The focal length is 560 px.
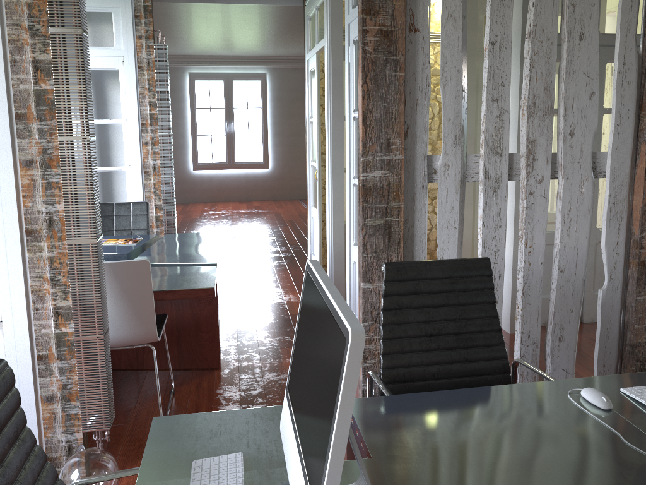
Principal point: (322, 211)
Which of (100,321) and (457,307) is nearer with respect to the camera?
(457,307)

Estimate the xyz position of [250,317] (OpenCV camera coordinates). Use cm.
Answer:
(-59, 86, 455)

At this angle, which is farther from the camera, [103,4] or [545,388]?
[103,4]

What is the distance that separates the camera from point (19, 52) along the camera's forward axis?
207cm

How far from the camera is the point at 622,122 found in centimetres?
247

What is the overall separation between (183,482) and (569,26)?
2239 millimetres

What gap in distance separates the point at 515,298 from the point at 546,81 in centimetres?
212

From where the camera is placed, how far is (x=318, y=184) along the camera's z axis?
5.20 metres

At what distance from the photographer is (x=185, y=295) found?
9.97 ft

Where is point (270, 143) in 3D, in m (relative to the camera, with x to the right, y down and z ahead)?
(-1.12, -1.45, 11.88)

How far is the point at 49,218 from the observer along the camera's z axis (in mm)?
2175

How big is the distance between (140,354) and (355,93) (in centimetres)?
216

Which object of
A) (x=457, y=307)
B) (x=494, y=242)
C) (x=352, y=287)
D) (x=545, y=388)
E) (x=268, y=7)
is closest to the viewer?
(x=545, y=388)

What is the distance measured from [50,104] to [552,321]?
2.31m

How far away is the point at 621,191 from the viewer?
2.52 metres

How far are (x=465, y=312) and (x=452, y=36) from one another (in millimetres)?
1111

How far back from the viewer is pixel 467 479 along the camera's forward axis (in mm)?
1246

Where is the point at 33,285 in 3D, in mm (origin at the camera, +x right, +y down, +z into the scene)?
(-1140, 293, 2201)

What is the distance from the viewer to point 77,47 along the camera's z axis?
2.08 metres

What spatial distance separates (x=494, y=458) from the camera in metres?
1.33

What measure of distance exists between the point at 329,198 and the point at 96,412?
8.80ft

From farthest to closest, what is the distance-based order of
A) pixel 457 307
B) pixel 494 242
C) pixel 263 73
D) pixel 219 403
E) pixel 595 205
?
pixel 263 73
pixel 595 205
pixel 219 403
pixel 494 242
pixel 457 307

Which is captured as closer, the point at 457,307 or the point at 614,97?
the point at 457,307
